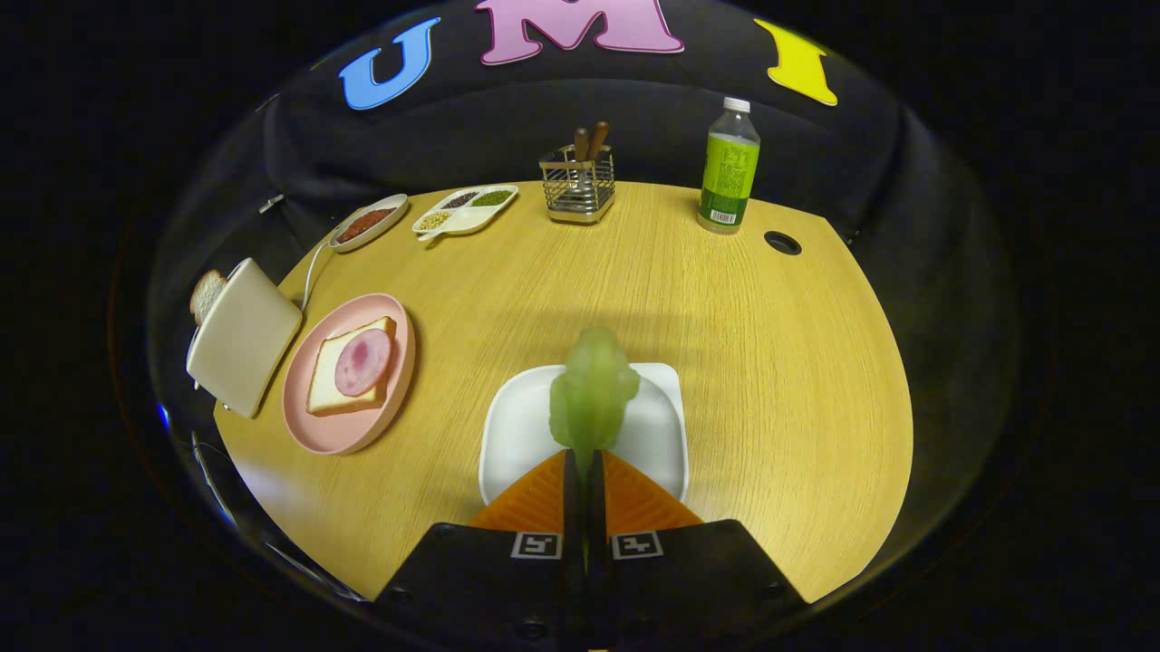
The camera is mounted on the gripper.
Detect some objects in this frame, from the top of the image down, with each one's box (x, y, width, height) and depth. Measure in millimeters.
1. green bottle: [698, 98, 62, 137], 222 mm
2. metal wire basket: [539, 145, 76, 79], 322 mm
3. white divided dish: [411, 185, 107, 50], 390 mm
4. ham slice: [334, 329, 58, 68], 222 mm
5. white divided dish: [478, 363, 211, 141], 196 mm

